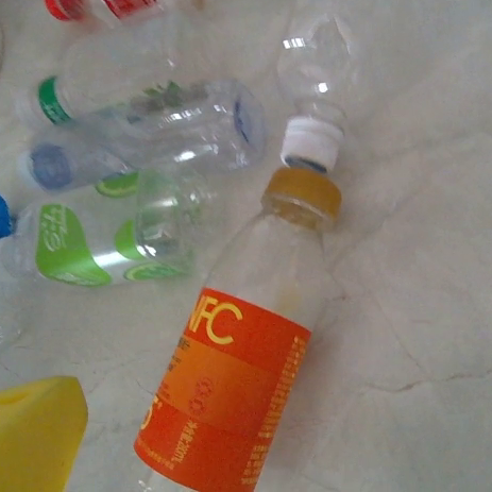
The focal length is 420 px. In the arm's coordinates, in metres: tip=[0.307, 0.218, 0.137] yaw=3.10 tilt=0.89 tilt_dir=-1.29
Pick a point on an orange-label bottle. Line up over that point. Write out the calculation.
Orange-label bottle: pixel (232, 396)
Going straight down, the gripper lands at: (384, 397)
Error right in the image: about -0.052 m
Error up in the image: about 0.001 m
Image right, in the arm's axes = (cos(yaw), sin(yaw)) = (cos(3.10), sin(3.10)) = (-0.999, 0.042)
Image up, in the arm's axes = (-sin(yaw), cos(yaw)) = (-0.042, -0.999)
Move = error right * image right + error up * image up = -0.052 * (-0.999, 0.042) + 0.001 * (-0.042, -0.999) = (0.052, -0.003) m
New position = tip + move = (0.307, 0.218) + (0.052, -0.003) = (0.359, 0.215) m
Distance to move = sqrt(0.052^2 + (-0.003)^2) = 0.052 m
Lined up before the move (within 0.02 m)? 0.052 >= 0.02, so no
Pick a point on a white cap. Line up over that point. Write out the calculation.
White cap: pixel (312, 141)
Going straight down, the gripper lands at: (384, 397)
Error right in the image: about -0.019 m
Error up in the image: about 0.125 m
Image right, in the arm's axes = (cos(yaw), sin(yaw)) = (cos(3.10), sin(3.10)) = (-0.999, 0.042)
Image up, in the arm's axes = (-sin(yaw), cos(yaw)) = (-0.042, -0.999)
Move = error right * image right + error up * image up = -0.019 * (-0.999, 0.042) + 0.125 * (-0.042, -0.999) = (0.014, -0.126) m
New position = tip + move = (0.307, 0.218) + (0.014, -0.126) = (0.321, 0.092) m
Distance to move = sqrt(0.014^2 + (-0.126)^2) = 0.127 m
Lined up before the move (within 0.02 m)? 0.127 >= 0.02, so no
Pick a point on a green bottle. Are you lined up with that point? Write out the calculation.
Green bottle: pixel (88, 248)
Going straight down, the gripper lands at: (384, 397)
Error right in the image: about -0.142 m
Error up in the image: about 0.077 m
Image right, in the arm's axes = (cos(yaw), sin(yaw)) = (cos(3.10), sin(3.10)) = (-0.999, 0.042)
Image up, in the arm's axes = (-sin(yaw), cos(yaw)) = (-0.042, -0.999)
Move = error right * image right + error up * image up = -0.142 * (-0.999, 0.042) + 0.077 * (-0.042, -0.999) = (0.139, -0.083) m
New position = tip + move = (0.307, 0.218) + (0.139, -0.083) = (0.446, 0.135) m
Distance to move = sqrt(0.139^2 + (-0.083)^2) = 0.162 m
Lined up (within 0.02 m)? 0.162 >= 0.02, so no
